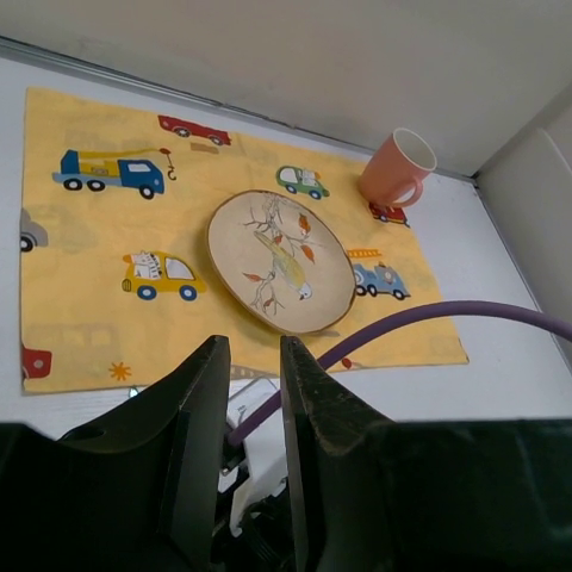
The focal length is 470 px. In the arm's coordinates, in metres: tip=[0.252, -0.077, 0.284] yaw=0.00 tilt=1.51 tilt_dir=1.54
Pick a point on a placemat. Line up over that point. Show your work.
Placemat: at (89, 240)
Spot straight below the gripper: (97, 500)
Error right in the picture ≈ -0.056 m
Error up in the picture ≈ 0.236 m
Picture right, in the arm's axes = (cos(yaw), sin(yaw)) = (cos(0.00), sin(0.00)) = (1.000, 0.000)
Picture up, in the arm's axes = (-sin(yaw), cos(yaw)) = (0.000, 1.000)
Move = error right × picture right + error up × picture up = -0.056 × (1.000, 0.000) + 0.236 × (0.000, 1.000) = (-0.056, 0.236) m
New position = tip + move = (0.252, -0.077) + (-0.056, 0.236) = (0.196, 0.159) m
Length of the move = √((-0.056)² + 0.236²) = 0.243 m
Lined up to begin with (within 0.02 m)? 0.243 ≥ 0.02, so no
